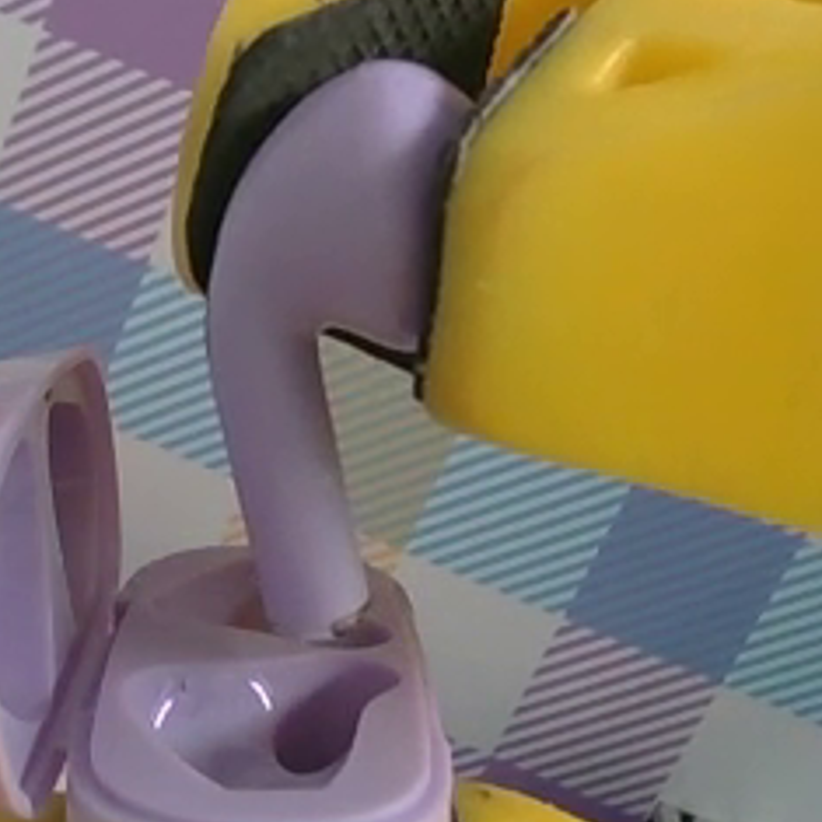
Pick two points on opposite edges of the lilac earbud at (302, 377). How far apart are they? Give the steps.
Real span ≈ 3.1 cm
Edge pixels: (259, 596), (365, 65)
Span in the image = √((365 − 259)² + (596 − 65)²) = 541 px
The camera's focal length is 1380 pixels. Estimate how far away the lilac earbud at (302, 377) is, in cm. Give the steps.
Depth = focal length × real span ÷ span in the image = 1380 × 3.1 ÷ 541 = 7.9 cm
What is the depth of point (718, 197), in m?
0.067
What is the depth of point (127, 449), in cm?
71.7
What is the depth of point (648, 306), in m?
0.069
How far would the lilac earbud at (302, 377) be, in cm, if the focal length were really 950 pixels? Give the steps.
Depth = focal length × real span ÷ span in the image = 950 × 3.1 ÷ 541 = 5.4 cm
